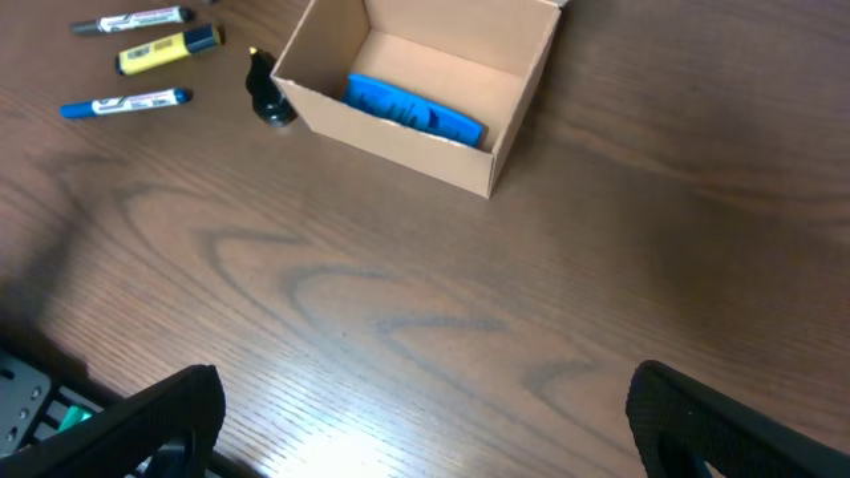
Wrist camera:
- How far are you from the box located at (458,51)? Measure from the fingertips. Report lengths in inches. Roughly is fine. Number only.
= 16
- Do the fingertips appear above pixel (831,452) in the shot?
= yes
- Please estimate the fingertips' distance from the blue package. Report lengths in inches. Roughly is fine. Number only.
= 14
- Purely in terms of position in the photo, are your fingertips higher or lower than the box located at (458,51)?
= lower
